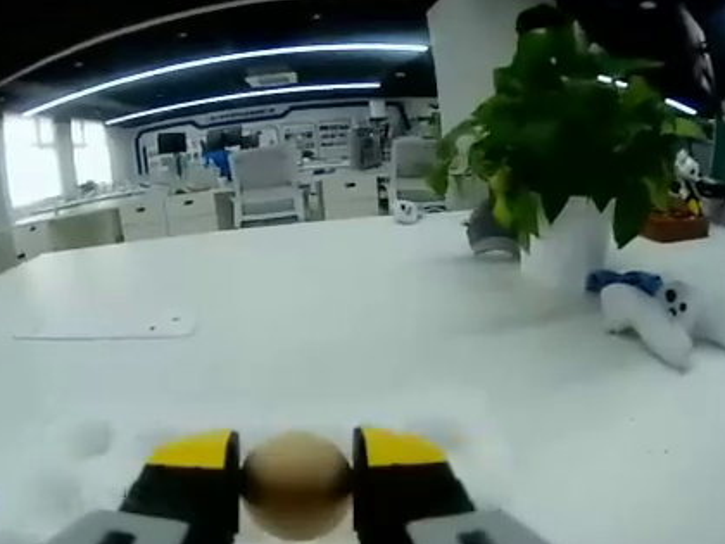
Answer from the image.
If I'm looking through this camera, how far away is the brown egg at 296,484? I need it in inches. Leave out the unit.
3.4
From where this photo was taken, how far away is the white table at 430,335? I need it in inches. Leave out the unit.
14.2
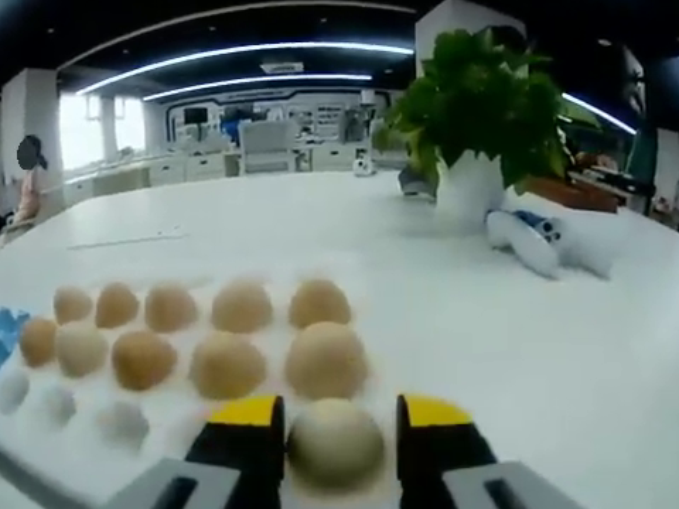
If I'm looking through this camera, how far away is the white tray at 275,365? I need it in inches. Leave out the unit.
5.6
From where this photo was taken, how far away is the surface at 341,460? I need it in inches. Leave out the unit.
3.5
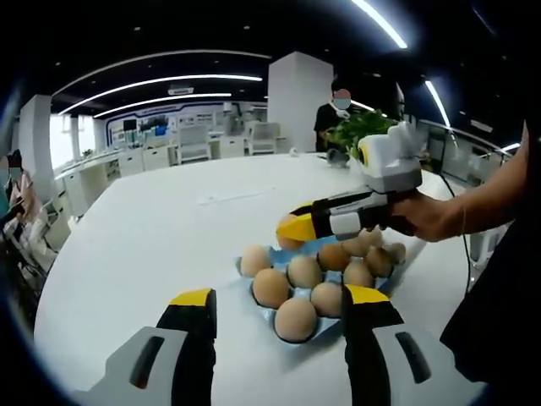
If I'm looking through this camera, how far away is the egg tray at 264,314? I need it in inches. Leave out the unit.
6.2
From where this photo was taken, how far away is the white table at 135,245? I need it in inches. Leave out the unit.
10.8
